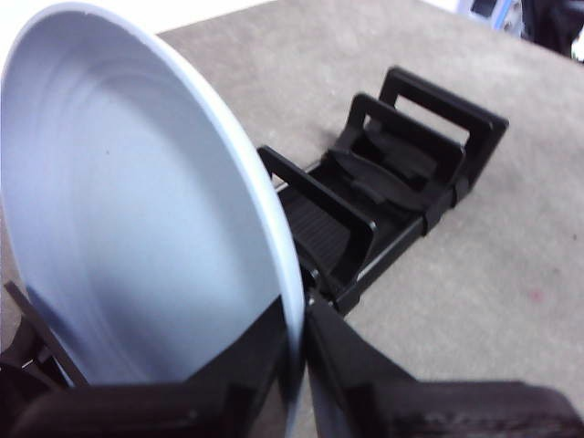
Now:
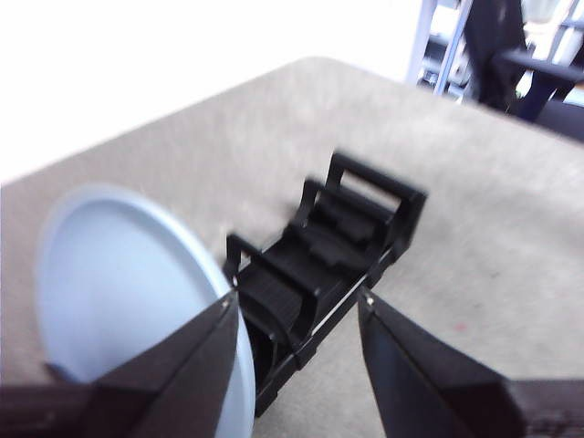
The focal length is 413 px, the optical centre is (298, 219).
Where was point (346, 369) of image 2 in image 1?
[392, 331]
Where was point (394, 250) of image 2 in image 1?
[455, 194]
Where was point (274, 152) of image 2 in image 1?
[308, 76]
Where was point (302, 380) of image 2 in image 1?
hidden
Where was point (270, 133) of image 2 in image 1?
[305, 56]
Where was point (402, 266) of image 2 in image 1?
[462, 217]
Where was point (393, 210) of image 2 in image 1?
[460, 145]
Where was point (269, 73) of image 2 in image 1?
out of view
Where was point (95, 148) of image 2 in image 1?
hidden
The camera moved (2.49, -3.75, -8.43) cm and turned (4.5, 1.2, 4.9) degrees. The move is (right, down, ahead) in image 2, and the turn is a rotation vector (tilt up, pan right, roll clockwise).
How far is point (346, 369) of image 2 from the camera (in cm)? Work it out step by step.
Match in image 1: (392, 331)
Lens distortion: small
Without the rotation = (392, 331) rotated by (-4.5, -1.2, -4.9) degrees = (396, 358)
Disparity in x = 396 - 346 = 50 px
Pixels from centre = 396 - 298 = 98 px
Depth = (focal length * move right - pixels from centre * move ahead) / disparity = (413 * 2.49 - 98 * (-8.43)) / 50 = (1028.37 - (-826.14)) / 50 = 1854.51 / 50 = 37.1 cm
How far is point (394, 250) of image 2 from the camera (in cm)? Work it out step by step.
Match in image 1: (455, 194)
Lens distortion: small
Without the rotation = (455, 194) rotated by (-4.5, -1.2, -4.9) degrees = (443, 214)
Disparity in x = 443 - 394 = 49 px
Pixels from centre = 443 - 298 = 145 px
Depth = (focal length * move right - pixels from centre * move ahead) / disparity = (413 * 2.49 - 145 * (-8.43)) / 49 = (1028.37 - (-1222.35)) / 49 = 2250.72 / 49 = 45.9 cm
